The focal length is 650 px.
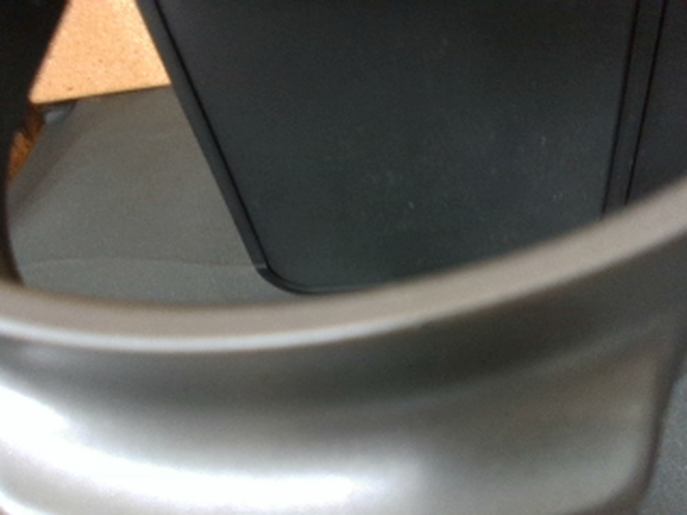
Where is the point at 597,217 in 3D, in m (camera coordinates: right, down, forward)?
(0.074, -0.012, 0.200)

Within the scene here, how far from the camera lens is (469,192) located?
0.20m

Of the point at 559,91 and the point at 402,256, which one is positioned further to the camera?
the point at 402,256

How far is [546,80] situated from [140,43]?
430mm

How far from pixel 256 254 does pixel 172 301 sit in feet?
0.58

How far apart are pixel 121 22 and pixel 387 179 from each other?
393 mm

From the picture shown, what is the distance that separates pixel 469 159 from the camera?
0.613 feet

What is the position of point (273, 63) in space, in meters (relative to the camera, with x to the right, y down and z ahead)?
(-0.021, -0.049, 0.167)

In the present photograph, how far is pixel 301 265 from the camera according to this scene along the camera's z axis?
0.23 metres

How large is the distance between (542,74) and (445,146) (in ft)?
0.11

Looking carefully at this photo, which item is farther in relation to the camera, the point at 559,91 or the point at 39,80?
the point at 39,80

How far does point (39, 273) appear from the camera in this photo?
0.42 m

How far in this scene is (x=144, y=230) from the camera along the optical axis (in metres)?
0.43

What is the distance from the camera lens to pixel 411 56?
6.43 inches

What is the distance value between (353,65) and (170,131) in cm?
36.4

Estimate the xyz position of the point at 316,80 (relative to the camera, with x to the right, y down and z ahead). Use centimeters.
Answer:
(-1.0, -4.6, 17.0)

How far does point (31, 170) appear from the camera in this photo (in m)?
0.52

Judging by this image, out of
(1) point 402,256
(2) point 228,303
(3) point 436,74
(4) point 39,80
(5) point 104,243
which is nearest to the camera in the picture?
(3) point 436,74

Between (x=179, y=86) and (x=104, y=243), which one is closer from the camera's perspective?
(x=179, y=86)

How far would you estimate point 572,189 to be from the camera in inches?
7.59

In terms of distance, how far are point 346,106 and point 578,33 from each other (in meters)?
0.06

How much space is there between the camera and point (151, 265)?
40.4 centimetres

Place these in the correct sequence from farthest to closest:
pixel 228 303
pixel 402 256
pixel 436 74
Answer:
pixel 228 303 > pixel 402 256 > pixel 436 74
